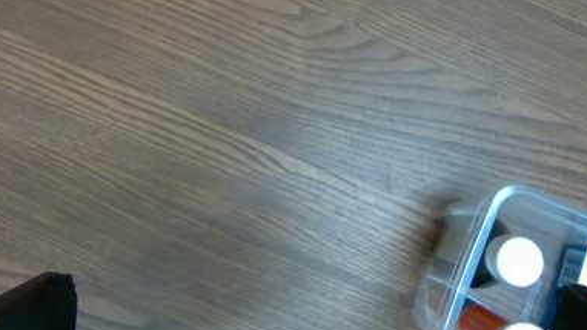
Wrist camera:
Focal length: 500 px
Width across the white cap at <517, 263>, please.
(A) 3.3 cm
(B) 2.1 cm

(A)

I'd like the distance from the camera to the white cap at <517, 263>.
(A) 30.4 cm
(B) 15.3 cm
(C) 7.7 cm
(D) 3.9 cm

(A)

